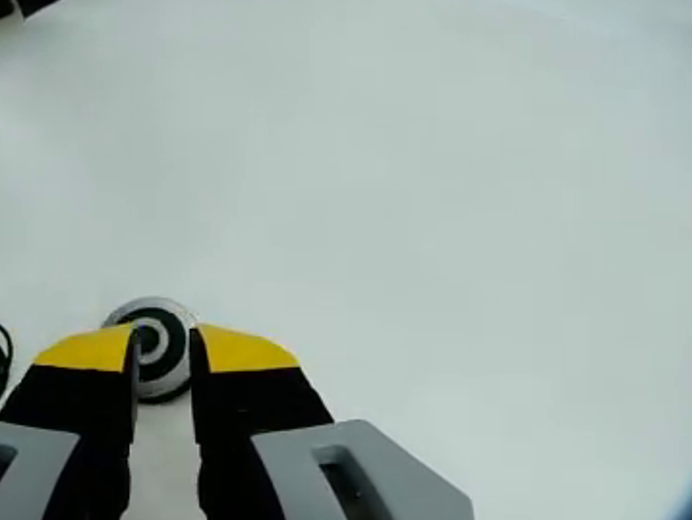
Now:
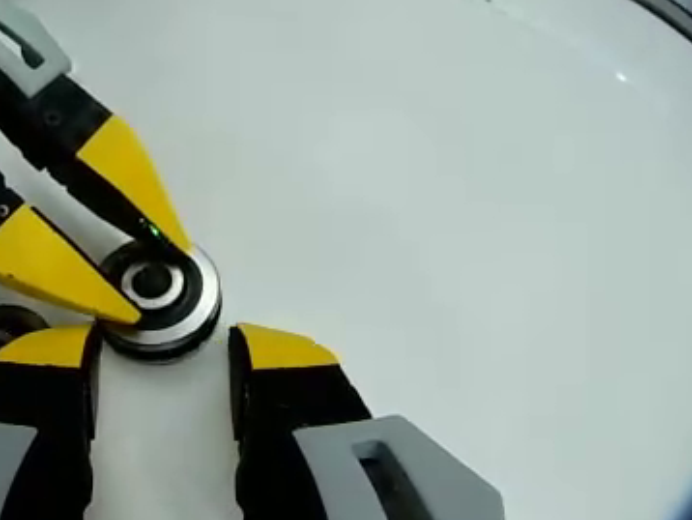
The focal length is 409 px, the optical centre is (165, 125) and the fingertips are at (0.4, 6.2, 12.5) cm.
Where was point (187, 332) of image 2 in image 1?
[175, 382]
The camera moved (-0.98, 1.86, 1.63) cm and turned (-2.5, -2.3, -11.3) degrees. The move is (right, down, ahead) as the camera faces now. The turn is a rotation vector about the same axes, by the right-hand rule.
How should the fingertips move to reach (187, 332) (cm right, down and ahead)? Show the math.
Match in image 1: (175, 382)
Lens distortion: too large to triangulate
Depth ≈ 10.9 cm
Right of the camera ≈ 0.6 cm
Down from the camera ≈ 6.1 cm
Offset = (right, down, depth) − fingertips = (0.6, 6.1, 10.9) − (0.4, 6.2, 12.5) = (0.2, -0.1, -1.6) cm
Is that point where the fingertips would close? yes
